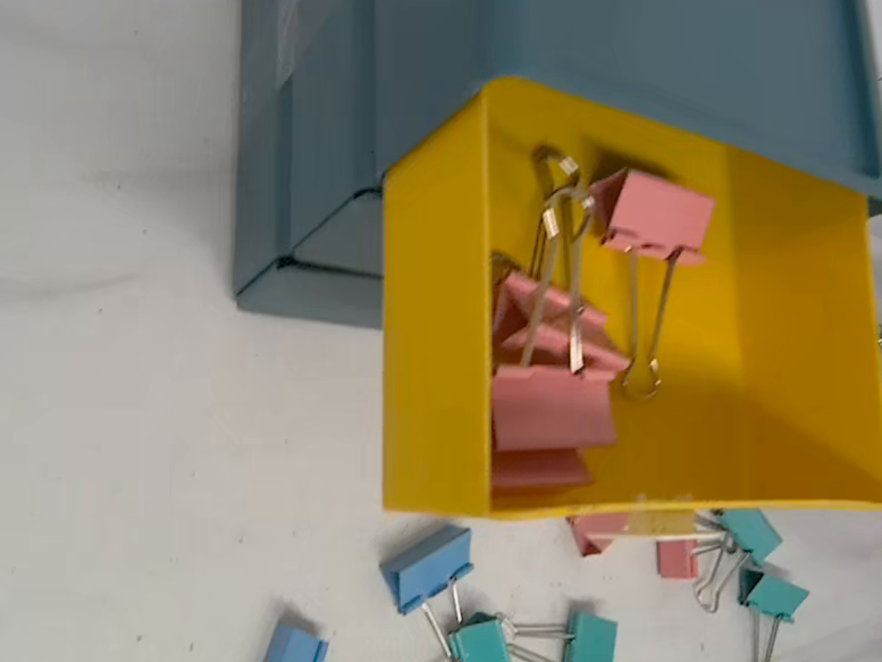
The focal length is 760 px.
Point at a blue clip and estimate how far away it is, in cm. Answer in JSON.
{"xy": [429, 563], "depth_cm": 41.2}
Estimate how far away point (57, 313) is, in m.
0.351
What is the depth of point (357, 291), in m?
0.360
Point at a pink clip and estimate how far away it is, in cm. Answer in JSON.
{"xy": [656, 217], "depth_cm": 30.2}
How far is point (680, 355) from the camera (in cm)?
31.9
